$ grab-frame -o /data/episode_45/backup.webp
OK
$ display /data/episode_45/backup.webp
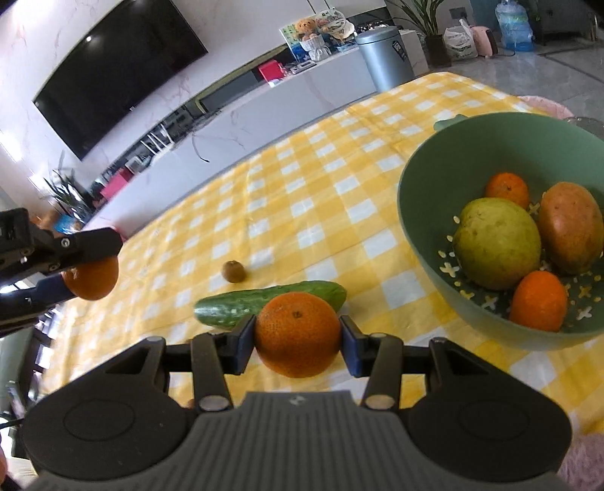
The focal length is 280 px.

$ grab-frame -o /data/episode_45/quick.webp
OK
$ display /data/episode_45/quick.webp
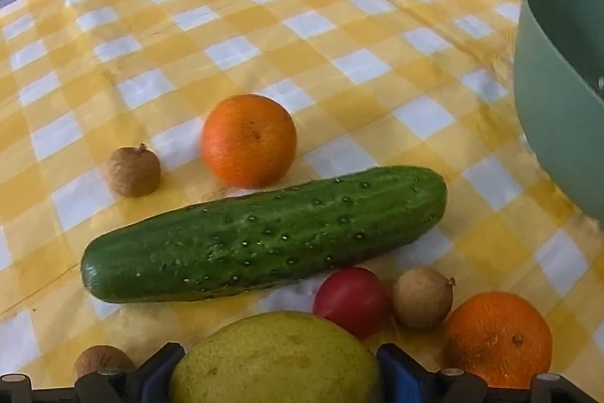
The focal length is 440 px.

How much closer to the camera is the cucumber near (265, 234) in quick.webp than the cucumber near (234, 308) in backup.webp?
8.0 centimetres
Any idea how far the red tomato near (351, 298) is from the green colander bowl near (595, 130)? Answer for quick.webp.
approx. 13.3 centimetres
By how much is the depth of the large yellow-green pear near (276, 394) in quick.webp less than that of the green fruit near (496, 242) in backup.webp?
3.5 centimetres
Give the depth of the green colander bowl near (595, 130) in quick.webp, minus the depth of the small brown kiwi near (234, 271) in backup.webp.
-15.2 centimetres
